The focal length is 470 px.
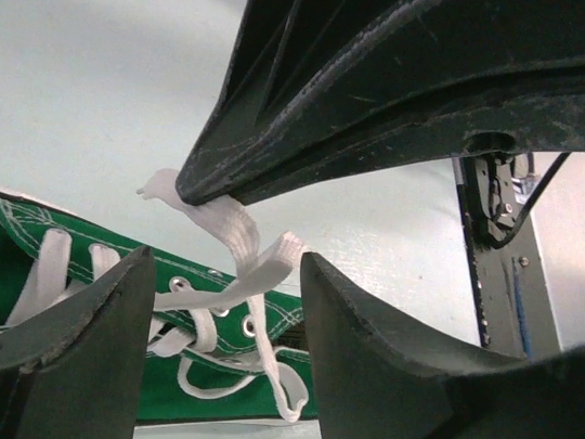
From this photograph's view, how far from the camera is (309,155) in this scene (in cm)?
10.6

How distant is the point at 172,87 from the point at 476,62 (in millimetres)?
242

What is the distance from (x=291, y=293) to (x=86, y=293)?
0.21 metres

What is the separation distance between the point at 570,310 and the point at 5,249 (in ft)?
1.82

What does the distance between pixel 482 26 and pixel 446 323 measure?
0.36 metres

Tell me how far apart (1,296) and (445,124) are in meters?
0.15

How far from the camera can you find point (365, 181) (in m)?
0.38

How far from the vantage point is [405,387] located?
0.06 m

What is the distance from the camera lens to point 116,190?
241mm

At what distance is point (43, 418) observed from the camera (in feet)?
0.20

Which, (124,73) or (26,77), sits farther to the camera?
(124,73)

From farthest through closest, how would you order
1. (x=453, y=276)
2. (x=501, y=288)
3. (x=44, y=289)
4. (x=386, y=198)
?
1. (x=501, y=288)
2. (x=453, y=276)
3. (x=386, y=198)
4. (x=44, y=289)

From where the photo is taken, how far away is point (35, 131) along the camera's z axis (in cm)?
22.1

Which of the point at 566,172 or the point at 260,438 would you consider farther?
the point at 566,172

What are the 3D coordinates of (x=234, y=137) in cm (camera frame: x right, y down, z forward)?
(-1.5, -2.1, 11.6)

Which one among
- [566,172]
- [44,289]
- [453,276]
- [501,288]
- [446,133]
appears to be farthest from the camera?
[566,172]

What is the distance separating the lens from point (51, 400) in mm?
63

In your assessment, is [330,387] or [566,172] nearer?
[330,387]

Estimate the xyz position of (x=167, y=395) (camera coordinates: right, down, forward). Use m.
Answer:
(-0.053, 0.074, 0.192)

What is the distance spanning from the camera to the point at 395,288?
1.209 ft

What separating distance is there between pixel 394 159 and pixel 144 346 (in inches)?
3.44

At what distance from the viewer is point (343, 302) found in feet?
0.33

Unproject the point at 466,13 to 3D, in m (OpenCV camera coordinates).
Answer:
(0.024, -0.029, 0.068)
